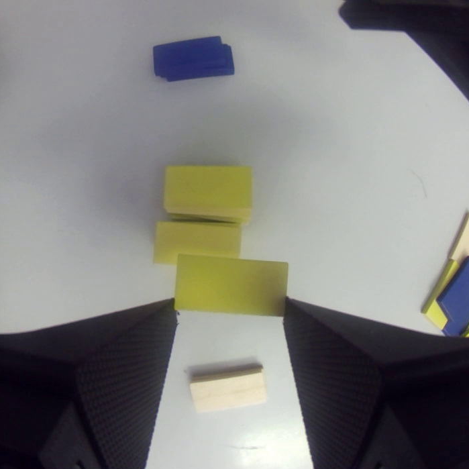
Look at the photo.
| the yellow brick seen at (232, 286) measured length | 5 cm |
